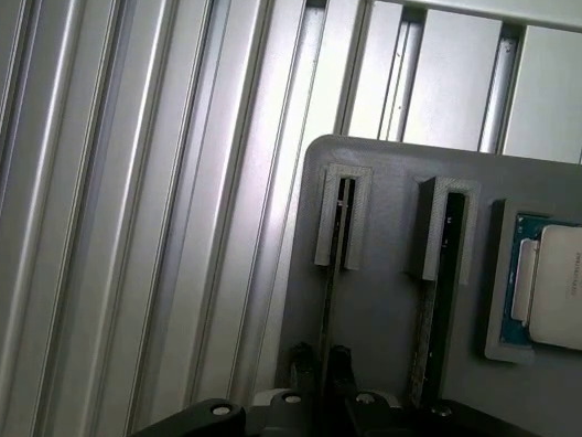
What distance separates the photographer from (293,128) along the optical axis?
0.181 metres

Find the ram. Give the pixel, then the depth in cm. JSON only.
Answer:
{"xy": [335, 260], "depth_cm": 14.5}

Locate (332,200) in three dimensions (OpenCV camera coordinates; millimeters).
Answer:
(14, -6, 146)

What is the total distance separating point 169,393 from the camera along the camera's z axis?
17.6 centimetres

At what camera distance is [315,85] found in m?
0.180

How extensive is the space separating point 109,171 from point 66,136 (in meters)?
0.025

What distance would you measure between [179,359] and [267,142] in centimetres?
9.7

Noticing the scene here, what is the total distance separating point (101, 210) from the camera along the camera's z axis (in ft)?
0.597

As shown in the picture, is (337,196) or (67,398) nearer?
(337,196)

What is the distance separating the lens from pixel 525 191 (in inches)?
6.43

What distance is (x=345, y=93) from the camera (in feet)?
0.591

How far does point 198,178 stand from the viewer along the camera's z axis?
0.181m

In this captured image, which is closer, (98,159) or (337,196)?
(337,196)

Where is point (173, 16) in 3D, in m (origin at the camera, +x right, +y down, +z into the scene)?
(-0.050, -0.086, 0.185)

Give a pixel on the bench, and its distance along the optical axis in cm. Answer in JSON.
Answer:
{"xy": [95, 240], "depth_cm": 18.1}

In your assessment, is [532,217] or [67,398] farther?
[67,398]

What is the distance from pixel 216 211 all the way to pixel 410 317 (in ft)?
0.287

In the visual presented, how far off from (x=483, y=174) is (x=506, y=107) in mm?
33

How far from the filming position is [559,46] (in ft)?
0.574

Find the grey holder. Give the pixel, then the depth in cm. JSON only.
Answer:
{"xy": [381, 296], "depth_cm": 16.4}
